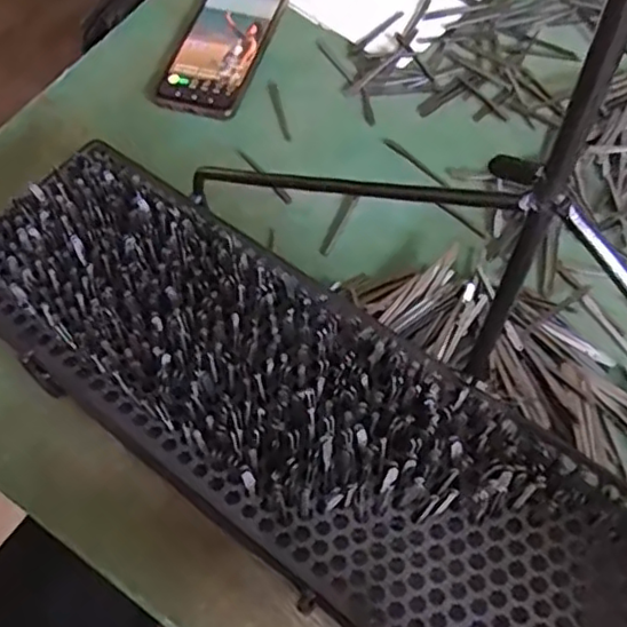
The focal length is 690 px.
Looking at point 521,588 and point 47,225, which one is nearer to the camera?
point 521,588

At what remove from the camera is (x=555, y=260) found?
1.622ft

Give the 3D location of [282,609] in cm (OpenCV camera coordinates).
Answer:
(-1.8, 16.9, 39.1)

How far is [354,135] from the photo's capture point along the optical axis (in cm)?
57.8

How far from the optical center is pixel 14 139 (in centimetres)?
56.7

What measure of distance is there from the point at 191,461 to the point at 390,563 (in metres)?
0.119

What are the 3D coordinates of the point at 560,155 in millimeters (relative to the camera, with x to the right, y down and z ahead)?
(86, -55, 242)

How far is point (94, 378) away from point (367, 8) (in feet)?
1.434

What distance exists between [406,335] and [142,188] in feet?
0.663

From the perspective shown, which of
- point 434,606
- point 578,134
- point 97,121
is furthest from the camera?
point 97,121

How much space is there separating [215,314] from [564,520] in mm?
216

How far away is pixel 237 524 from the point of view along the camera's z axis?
0.355m

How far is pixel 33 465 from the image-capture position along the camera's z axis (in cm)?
44.0

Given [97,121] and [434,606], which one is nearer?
[434,606]

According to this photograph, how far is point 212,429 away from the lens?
0.365 metres

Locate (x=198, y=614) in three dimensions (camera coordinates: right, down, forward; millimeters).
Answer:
(-66, 172, 389)

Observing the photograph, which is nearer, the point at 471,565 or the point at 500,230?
the point at 471,565

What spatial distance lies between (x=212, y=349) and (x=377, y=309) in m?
0.142

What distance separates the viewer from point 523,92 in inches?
23.07

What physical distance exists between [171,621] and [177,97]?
1.368ft

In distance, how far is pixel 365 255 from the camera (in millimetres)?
516

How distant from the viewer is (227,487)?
366 millimetres

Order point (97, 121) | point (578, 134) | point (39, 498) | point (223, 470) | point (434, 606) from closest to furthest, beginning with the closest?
point (578, 134), point (434, 606), point (223, 470), point (39, 498), point (97, 121)
